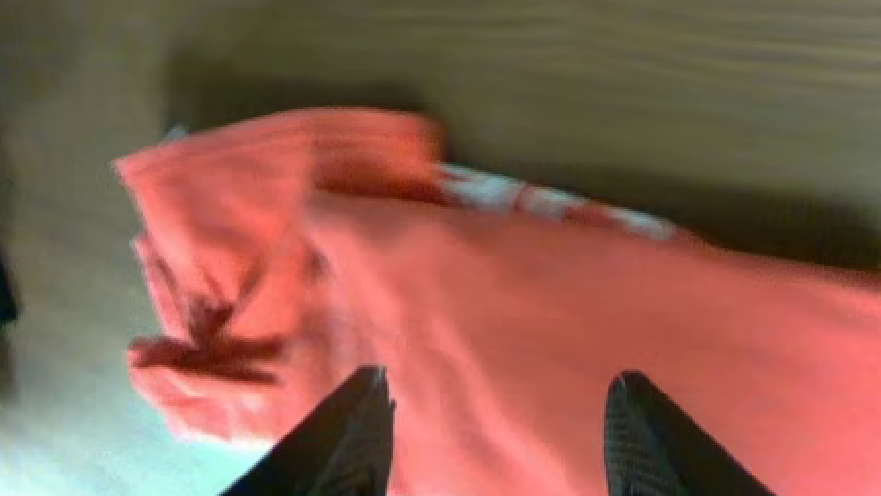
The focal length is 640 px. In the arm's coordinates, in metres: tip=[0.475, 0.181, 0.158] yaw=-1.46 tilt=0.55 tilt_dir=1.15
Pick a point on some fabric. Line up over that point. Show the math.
Fabric: pixel (321, 266)
Spot straight below the gripper: (703, 200)
Error right in the picture: about -0.162 m
Error up in the picture: about -0.042 m
Picture right, in the arm's axes = (cos(yaw), sin(yaw)) = (cos(-1.46), sin(-1.46)) = (0.111, -0.994)
Picture up, in the arm's axes = (-sin(yaw), cos(yaw)) = (0.994, 0.111)
Move = error right * picture right + error up * picture up = -0.162 * (0.111, -0.994) + (-0.042) * (0.994, 0.111) = (-0.060, 0.156) m
Goal = tip + move = (0.475, 0.181) + (-0.060, 0.156) = (0.415, 0.337) m
Length of the move = sqrt((-0.060)^2 + 0.156^2) = 0.167 m
Lined up before the move (within 0.02 m)? 0.167 >= 0.02, so no
